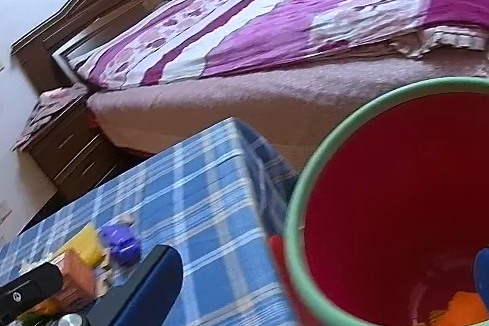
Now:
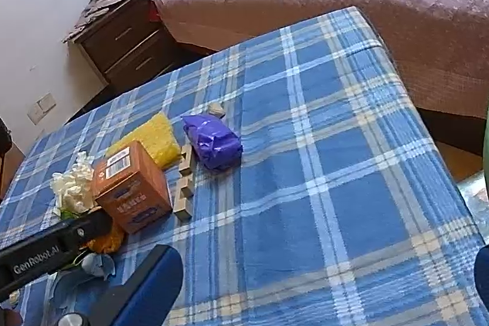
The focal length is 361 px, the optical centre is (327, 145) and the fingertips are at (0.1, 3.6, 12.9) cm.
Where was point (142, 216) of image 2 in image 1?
[75, 303]
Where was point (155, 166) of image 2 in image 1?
[84, 265]
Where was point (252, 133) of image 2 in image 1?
[148, 236]
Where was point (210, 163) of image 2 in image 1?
[120, 260]
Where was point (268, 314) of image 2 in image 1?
out of view
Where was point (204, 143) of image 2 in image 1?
[112, 247]
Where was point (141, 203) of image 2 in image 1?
[73, 293]
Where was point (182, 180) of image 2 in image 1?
[104, 274]
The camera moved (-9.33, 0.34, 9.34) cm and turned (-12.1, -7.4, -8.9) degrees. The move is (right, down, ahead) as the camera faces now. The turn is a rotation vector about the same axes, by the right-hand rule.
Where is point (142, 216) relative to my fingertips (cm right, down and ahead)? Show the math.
Match in image 1: (75, 303)
Lens distortion: too large to triangulate
Depth ≈ 24.5 cm
Right of the camera ≈ -14.1 cm
Down from the camera ≈ 5.4 cm
From the fingertips = (right, down, depth) − fingertips = (-14.1, 5.4, 24.5) − (0.1, 3.6, 12.9) = (-14.2, 1.8, 11.6) cm
Between the fingers? no
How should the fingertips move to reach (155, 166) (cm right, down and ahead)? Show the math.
Match in image 1: (84, 265)
Lens distortion: too large to triangulate
Depth ≈ 26.9 cm
Right of the camera ≈ -13.9 cm
Down from the camera ≈ 1.7 cm
From the fingertips = (right, down, depth) − fingertips = (-13.9, 1.7, 26.9) − (0.1, 3.6, 12.9) = (-14.0, -1.9, 14.0) cm
Between the fingers? no
